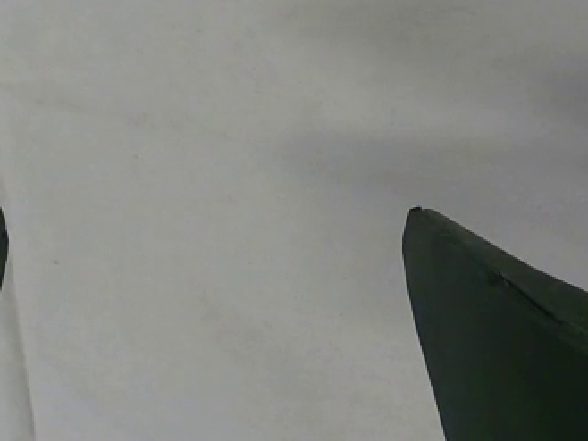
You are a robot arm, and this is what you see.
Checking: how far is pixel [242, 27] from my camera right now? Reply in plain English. Close to 20.9 centimeters.
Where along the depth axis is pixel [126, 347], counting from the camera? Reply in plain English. The depth is 27.9 centimeters.
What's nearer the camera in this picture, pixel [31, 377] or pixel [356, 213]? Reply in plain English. Pixel [356, 213], I think.
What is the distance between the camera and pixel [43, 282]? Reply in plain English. I'd estimate 28.5 centimeters.
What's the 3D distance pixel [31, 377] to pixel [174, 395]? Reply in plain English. That's roughly 7.6 centimeters.
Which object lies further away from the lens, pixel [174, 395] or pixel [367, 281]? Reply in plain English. Pixel [174, 395], by depth.
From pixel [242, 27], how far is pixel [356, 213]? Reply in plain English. It's about 6.7 centimeters.
